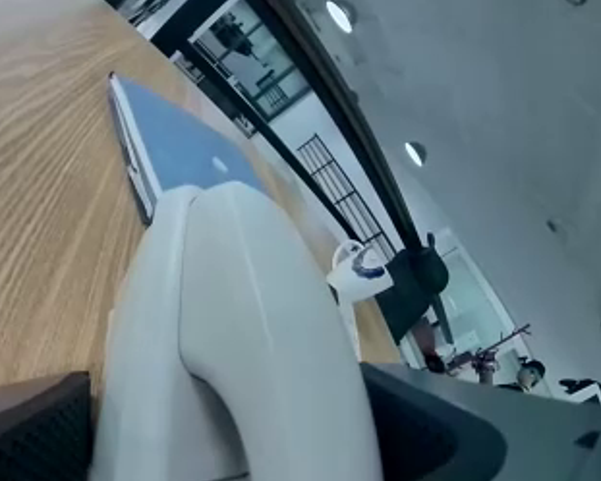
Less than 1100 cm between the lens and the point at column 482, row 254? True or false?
True

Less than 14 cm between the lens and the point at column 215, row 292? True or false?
True

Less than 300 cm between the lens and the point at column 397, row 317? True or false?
True

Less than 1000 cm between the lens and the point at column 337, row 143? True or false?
True

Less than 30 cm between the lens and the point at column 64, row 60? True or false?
True

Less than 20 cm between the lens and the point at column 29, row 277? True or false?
True

